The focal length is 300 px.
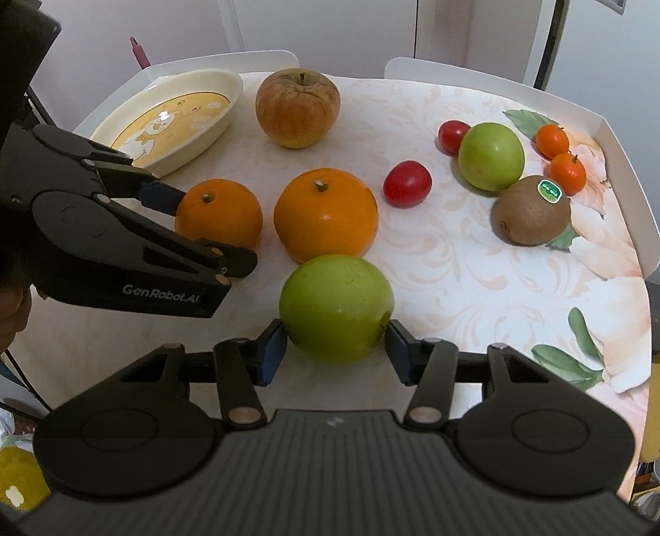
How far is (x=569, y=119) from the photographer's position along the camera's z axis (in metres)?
0.250

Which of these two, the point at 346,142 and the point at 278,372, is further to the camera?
the point at 346,142

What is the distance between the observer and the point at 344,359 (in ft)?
0.405

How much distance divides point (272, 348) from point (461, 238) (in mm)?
146

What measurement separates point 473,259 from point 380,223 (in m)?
0.067

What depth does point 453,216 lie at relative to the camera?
207 mm

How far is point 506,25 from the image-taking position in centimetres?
36.1

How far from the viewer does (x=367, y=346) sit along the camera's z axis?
123mm

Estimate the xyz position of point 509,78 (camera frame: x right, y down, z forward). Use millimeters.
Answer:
(276, -275, 368)

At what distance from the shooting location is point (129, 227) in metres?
0.106

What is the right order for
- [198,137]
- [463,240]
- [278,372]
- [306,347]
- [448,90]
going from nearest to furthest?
[306,347] → [278,372] → [463,240] → [198,137] → [448,90]

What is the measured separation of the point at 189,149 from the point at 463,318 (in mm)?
245

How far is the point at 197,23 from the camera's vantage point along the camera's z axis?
88.2 centimetres

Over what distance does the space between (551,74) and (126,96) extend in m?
0.601

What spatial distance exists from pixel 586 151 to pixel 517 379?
0.312 meters

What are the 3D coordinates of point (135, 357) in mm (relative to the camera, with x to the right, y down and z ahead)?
(-130, 69, 164)

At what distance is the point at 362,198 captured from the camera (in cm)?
16.6

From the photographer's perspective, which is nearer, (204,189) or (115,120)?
(204,189)

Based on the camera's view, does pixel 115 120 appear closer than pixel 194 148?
No

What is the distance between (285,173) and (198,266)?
14.2 cm

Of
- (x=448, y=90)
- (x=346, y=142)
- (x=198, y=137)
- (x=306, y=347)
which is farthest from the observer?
(x=448, y=90)

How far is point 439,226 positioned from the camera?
20.3 centimetres

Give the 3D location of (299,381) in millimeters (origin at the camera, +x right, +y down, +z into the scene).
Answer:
(-18, 69, 156)
